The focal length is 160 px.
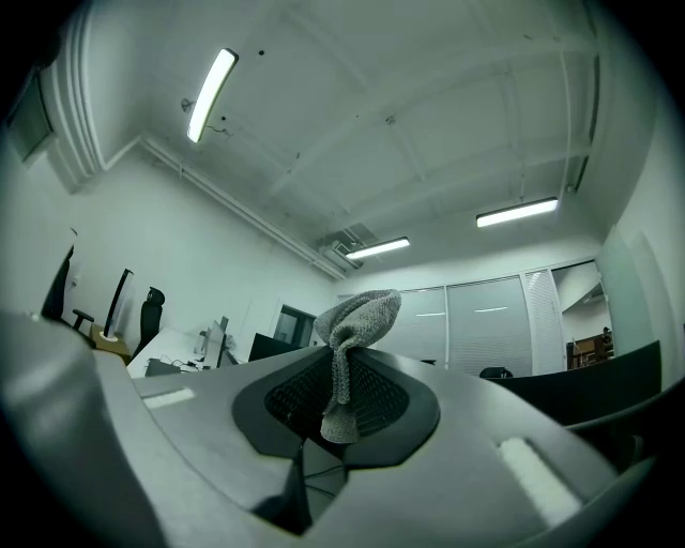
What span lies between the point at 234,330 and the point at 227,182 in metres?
2.580

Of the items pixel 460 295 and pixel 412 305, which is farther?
pixel 412 305

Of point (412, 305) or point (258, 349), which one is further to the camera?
point (412, 305)

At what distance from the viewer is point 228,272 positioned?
7.593ft

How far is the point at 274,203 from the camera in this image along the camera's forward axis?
292.8 centimetres

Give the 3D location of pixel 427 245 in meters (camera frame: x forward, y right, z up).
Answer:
(2.814, 1.593, 0.417)

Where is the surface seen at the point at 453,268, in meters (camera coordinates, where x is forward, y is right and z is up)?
(2.341, 1.808, -0.005)

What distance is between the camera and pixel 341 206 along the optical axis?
2.891m

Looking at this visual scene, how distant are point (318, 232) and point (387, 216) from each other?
152.1cm

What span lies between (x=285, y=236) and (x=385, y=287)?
6.898 ft

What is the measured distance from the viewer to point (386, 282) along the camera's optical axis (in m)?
3.086

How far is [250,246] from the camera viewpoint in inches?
105.67

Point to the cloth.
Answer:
(353, 343)

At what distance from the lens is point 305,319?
3610 millimetres

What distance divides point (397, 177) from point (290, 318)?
11.357 feet

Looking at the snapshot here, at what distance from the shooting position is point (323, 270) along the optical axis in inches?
141.25

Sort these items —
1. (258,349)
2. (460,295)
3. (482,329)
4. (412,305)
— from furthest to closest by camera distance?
1. (412,305)
2. (460,295)
3. (482,329)
4. (258,349)

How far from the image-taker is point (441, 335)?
203.7 centimetres
